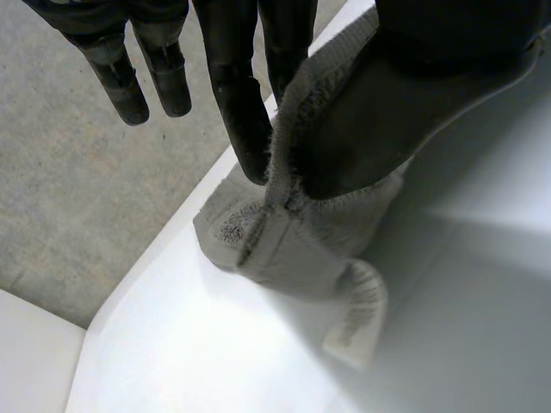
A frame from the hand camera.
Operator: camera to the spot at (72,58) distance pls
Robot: It's about 0.533 metres away.
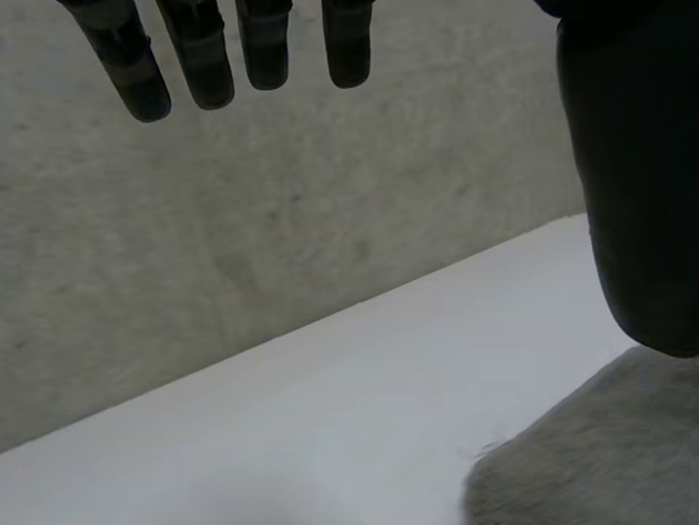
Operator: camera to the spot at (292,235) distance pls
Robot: It's about 0.676 metres away.
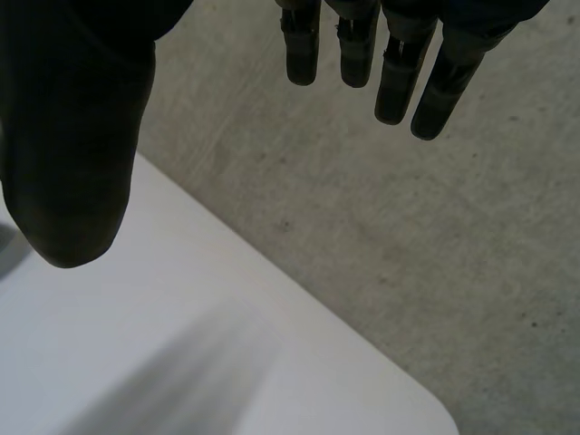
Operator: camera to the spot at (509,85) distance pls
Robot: It's about 0.548 metres away.
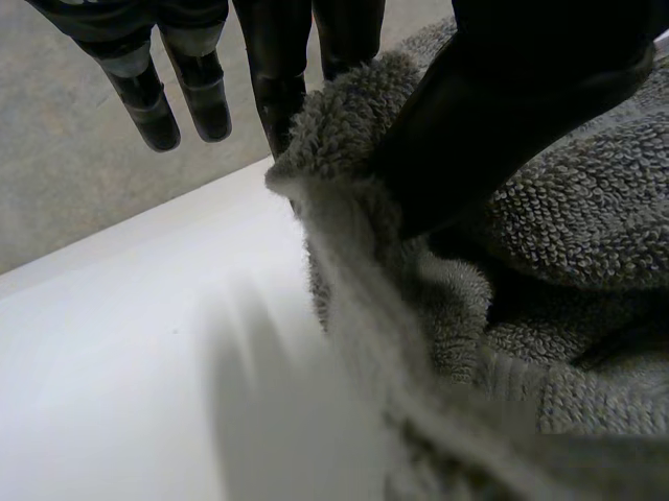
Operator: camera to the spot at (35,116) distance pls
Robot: It's about 0.509 metres away.
